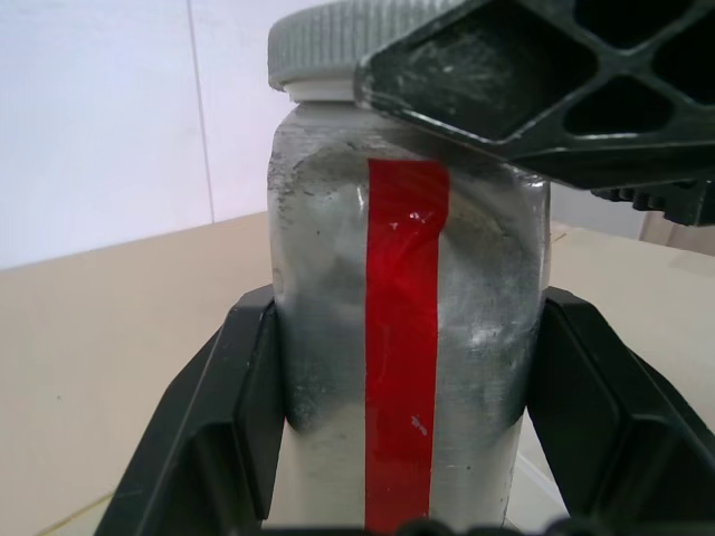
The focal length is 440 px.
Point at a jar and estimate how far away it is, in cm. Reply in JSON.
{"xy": [402, 334], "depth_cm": 6.9}
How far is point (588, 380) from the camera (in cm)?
6.5
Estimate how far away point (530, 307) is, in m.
0.073
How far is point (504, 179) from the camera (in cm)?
6.4
